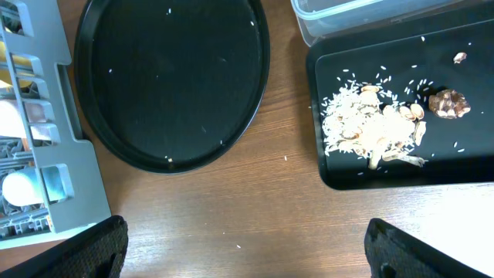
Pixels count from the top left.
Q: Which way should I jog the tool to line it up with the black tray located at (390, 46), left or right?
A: right
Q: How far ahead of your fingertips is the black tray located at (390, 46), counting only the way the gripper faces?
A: around 26.6 cm
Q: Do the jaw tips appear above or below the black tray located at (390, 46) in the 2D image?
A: below
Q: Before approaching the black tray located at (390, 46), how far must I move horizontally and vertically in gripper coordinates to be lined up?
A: right by 18.3 cm and up by 4.6 cm
